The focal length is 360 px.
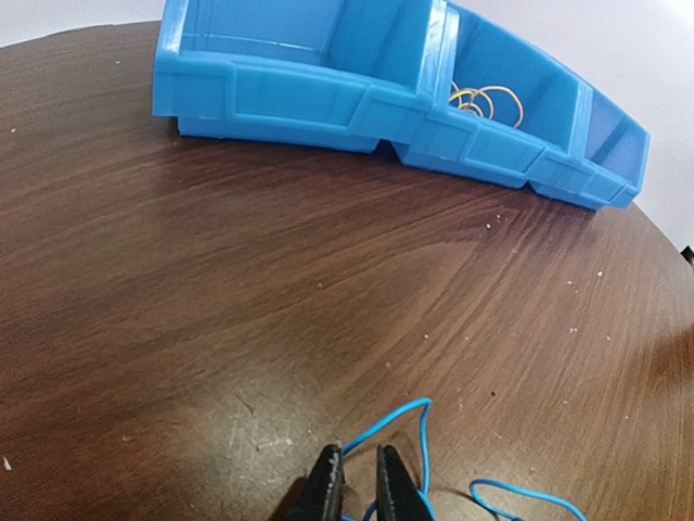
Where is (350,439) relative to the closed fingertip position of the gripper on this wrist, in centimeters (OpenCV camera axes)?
(-0.3, 0.6, 2.6)

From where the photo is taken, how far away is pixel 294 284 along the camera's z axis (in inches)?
6.06

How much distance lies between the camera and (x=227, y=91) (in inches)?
6.35

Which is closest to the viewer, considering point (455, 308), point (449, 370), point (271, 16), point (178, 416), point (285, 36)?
point (178, 416)

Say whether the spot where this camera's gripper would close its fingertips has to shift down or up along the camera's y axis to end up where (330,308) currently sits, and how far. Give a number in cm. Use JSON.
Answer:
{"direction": "up", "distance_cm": 3.7}

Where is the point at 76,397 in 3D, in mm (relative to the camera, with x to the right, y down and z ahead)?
(-93, 42, 92)

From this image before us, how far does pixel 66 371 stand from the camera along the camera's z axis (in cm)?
9.5

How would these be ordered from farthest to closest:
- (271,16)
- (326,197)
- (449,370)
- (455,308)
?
(271,16), (326,197), (455,308), (449,370)

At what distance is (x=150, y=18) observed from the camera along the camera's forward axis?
33.5 cm

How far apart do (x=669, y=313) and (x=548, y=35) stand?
0.546m

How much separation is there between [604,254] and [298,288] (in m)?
0.299

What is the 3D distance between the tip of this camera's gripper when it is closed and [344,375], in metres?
0.044

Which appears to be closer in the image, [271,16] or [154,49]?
[154,49]

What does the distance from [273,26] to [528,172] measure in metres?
0.289

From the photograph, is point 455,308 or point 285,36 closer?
point 455,308

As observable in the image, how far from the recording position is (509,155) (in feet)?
0.802

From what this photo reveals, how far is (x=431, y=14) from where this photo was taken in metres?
0.174

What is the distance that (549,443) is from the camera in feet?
0.466

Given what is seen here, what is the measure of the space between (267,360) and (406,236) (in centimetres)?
10.8

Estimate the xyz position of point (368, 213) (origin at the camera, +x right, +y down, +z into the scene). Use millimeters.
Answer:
(7, -32, 202)

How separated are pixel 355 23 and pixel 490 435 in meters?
0.324

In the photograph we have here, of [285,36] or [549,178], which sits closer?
[549,178]

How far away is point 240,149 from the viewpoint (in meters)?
0.202

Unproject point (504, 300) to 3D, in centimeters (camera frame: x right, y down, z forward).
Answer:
(8.5, 1.6, 19.6)

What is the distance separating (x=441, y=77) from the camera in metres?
0.190

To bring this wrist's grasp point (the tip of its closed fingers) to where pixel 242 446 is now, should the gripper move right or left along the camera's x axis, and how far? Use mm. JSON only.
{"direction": "left", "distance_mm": 38}

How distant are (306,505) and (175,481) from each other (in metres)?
0.055
